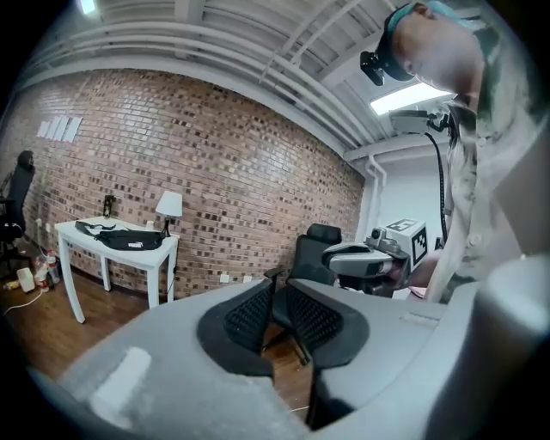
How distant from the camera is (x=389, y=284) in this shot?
156 mm

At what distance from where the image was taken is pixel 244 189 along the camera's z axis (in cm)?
124.9

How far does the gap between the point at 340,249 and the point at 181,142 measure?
4.652 ft

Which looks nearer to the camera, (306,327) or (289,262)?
(306,327)

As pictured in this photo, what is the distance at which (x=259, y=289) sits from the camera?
0.086 meters

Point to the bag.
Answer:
(121, 238)

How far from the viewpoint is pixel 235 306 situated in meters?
0.061

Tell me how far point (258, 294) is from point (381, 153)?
2359 mm

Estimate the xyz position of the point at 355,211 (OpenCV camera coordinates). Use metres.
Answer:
(1.454, -0.118, 2.171)

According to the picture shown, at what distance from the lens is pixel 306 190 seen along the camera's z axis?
5.255ft

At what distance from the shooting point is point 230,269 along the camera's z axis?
4.106 feet

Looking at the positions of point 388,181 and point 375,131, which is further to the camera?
point 388,181

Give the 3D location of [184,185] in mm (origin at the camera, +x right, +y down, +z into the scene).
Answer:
(-812, -293, 991)

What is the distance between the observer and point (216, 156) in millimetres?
1093

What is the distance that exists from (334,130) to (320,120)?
9.12 inches

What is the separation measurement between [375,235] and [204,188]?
1.245 m

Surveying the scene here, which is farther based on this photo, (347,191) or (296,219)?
(347,191)

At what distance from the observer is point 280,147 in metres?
1.377
